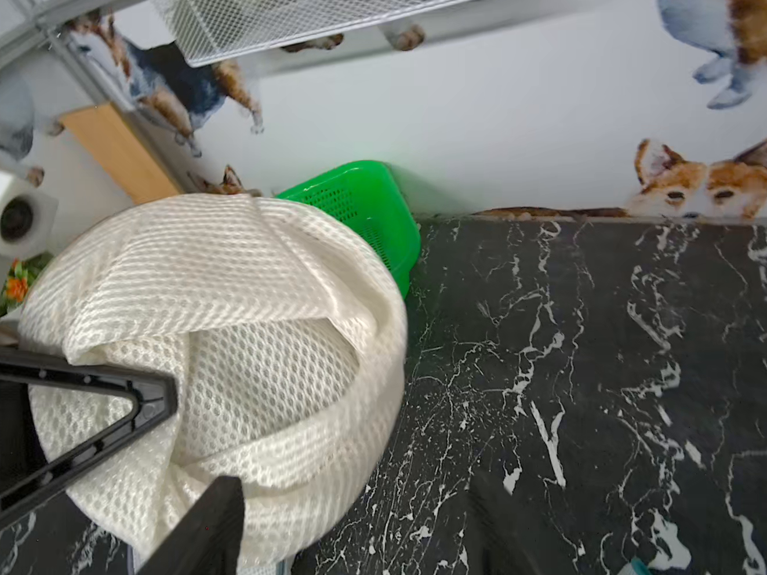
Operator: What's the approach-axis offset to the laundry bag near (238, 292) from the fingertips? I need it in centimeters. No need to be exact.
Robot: Roughly 9 cm.
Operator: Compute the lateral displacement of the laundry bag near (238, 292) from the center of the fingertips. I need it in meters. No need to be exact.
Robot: 0.05 m to the left or so.
